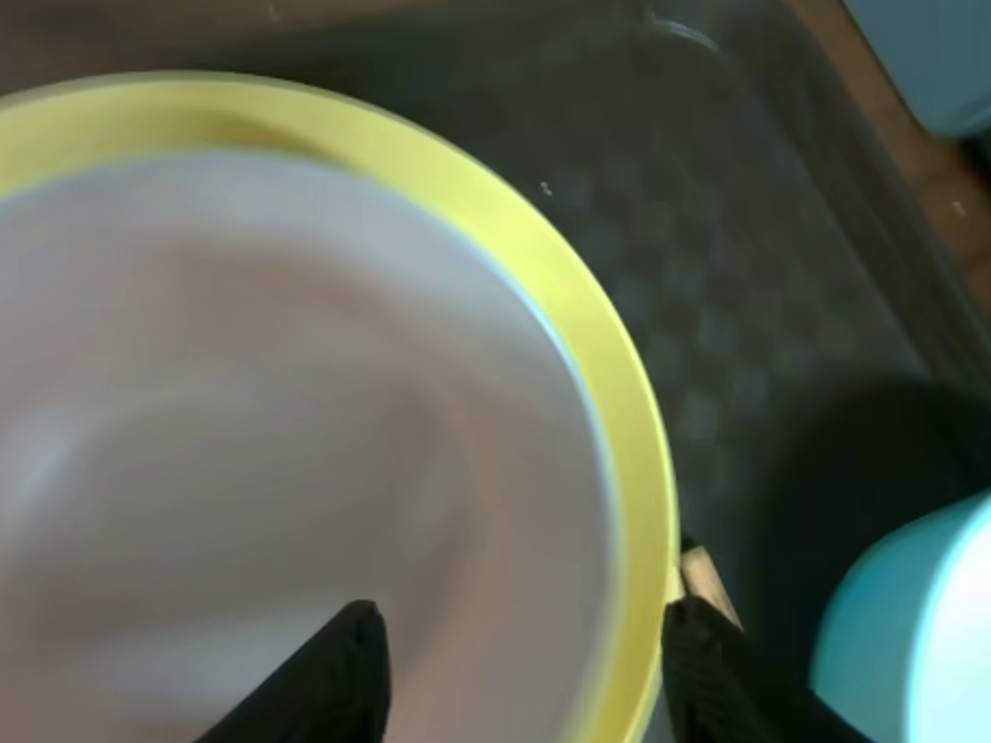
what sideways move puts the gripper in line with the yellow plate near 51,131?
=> 9.3 cm to the left
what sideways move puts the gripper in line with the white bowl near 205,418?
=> 6.8 cm to the left
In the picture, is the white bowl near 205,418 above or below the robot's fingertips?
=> above
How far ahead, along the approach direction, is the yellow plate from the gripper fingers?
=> roughly 7.7 cm
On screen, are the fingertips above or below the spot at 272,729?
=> above
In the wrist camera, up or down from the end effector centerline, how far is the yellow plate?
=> 5.6 cm up
